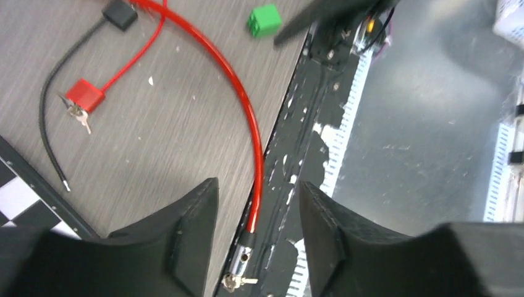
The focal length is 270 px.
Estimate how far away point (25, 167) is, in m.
0.309
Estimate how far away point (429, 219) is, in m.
0.485
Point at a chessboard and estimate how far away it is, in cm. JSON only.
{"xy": [33, 206], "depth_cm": 30.7}
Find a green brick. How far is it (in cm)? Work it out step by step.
Pixel: (264, 21)
Edges: (247, 25), (279, 16)
Apparent span = √((279 − 247)² + (25 − 16)²) = 33 px
Physical span ≈ 5.0 cm
Distance from the camera = focal length × physical span / apparent span = 270 × 5.0 / 33 = 40.9 cm
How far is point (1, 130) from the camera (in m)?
0.322
